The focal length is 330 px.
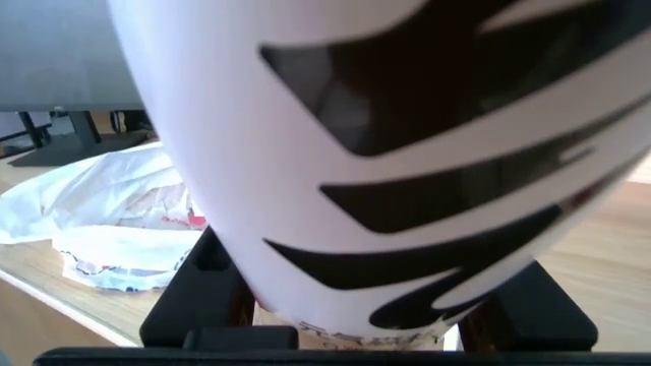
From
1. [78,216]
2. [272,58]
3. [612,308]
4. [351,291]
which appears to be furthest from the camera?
[78,216]

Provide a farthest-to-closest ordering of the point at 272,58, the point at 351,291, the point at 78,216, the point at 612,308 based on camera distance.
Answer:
the point at 78,216
the point at 612,308
the point at 351,291
the point at 272,58

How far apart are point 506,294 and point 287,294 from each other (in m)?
0.05

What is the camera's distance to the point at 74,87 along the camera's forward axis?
2.305 feet

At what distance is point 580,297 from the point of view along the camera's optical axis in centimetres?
31.3

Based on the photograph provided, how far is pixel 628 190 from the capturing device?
1.500 ft

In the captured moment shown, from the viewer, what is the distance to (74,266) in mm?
383

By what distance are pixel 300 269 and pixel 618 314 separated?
37.0 centimetres

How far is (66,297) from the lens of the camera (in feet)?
1.22

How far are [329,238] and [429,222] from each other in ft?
0.05

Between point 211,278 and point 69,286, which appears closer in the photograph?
point 211,278

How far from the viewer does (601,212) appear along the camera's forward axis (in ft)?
1.39

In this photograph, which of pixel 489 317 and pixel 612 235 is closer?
pixel 489 317

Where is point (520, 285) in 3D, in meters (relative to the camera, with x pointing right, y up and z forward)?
(0.045, -0.024, 0.077)

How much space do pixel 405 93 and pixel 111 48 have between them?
81.5cm

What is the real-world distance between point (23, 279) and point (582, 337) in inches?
21.25

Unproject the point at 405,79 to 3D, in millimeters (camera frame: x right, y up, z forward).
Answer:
(9, 12, 37)

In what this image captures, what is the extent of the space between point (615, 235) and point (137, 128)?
1.00 m

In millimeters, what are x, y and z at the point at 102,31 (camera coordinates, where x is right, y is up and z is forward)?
(-451, 309, 664)

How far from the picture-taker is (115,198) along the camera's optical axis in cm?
50.0

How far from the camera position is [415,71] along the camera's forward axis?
1.45 inches

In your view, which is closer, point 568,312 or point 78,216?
point 568,312

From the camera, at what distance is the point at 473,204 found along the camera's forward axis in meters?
0.05
